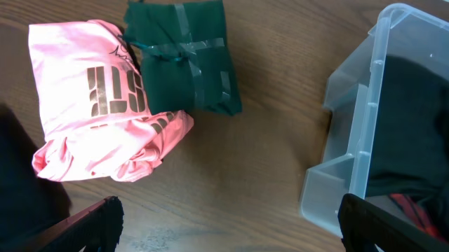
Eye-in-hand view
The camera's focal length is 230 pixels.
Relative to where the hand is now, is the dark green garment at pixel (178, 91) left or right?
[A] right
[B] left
B
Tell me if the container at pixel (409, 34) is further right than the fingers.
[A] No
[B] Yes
B
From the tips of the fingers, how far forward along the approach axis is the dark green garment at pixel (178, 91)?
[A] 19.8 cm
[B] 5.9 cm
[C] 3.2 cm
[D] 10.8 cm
A
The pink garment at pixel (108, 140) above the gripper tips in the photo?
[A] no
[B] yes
B
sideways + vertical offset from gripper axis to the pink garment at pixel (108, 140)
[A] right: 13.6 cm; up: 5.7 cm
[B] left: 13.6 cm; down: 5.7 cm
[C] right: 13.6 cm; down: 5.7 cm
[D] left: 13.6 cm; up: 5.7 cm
B
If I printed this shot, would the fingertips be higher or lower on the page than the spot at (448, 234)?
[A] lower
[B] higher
B
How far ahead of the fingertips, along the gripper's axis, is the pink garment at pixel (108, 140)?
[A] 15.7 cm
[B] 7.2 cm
A
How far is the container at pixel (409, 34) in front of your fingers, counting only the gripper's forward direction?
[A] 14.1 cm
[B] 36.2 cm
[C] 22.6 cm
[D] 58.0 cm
C
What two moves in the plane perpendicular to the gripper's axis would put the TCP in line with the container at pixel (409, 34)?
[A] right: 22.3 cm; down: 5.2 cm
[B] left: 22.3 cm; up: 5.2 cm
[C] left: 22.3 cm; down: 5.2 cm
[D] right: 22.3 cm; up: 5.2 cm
D
